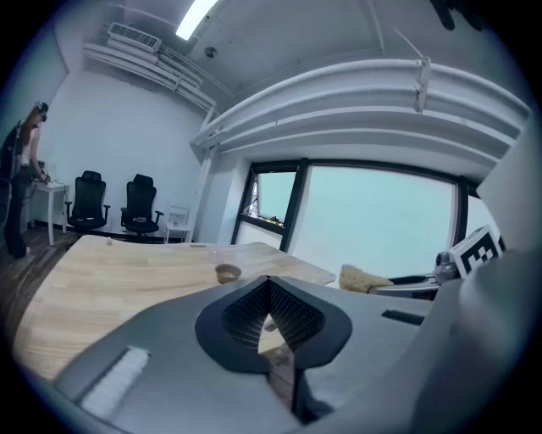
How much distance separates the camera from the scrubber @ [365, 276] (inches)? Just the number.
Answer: 6.2
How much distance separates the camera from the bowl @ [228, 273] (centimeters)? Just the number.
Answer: 54.1
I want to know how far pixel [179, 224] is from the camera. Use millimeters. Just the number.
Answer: 2109
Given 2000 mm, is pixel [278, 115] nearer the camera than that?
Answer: Yes.
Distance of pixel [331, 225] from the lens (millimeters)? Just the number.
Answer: 1246
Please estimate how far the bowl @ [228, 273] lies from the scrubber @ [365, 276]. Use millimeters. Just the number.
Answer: 539
